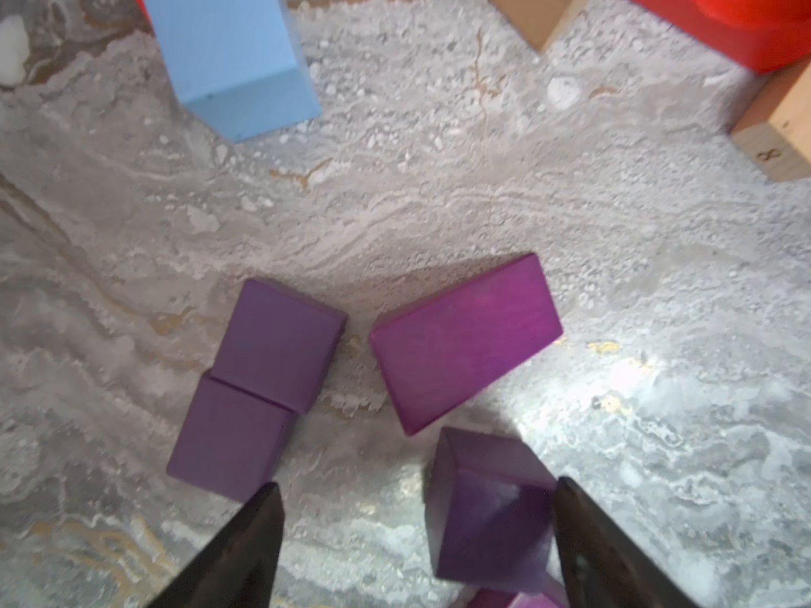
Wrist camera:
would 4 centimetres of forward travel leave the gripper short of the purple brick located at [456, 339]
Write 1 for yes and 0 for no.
0
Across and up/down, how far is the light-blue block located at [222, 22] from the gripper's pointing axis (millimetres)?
Left 47 millimetres, then up 103 millimetres
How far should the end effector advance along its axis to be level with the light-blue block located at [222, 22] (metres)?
0.04 metres
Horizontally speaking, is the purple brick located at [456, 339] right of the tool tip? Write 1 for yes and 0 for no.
1
